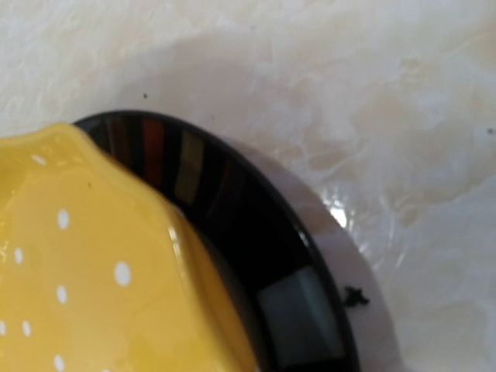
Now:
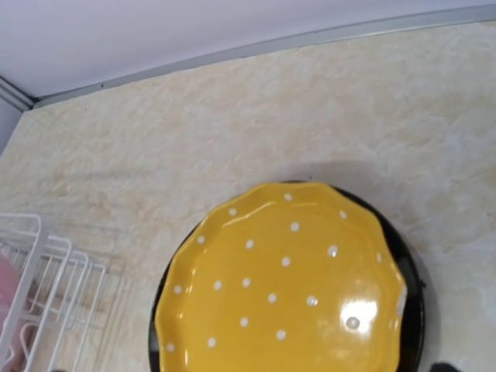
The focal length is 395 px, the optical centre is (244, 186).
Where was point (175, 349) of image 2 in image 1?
out of view
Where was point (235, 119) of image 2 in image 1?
[49, 23]
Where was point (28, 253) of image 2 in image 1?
out of view
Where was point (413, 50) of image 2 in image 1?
out of view
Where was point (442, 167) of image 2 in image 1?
[379, 35]
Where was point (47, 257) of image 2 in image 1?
out of view
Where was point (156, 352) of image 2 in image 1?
out of view
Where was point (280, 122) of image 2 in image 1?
[102, 10]
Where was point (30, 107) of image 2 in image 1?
out of view
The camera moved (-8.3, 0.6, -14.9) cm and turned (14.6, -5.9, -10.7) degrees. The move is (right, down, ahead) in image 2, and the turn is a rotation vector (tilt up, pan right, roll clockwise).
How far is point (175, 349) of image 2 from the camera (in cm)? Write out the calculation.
Same point in image 1: out of view, so can't triangulate
Estimated depth: about 29.7 cm
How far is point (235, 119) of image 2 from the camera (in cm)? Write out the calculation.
Same point in image 1: (49, 23)
Lens distortion: too large to triangulate
Estimated depth: about 43.4 cm
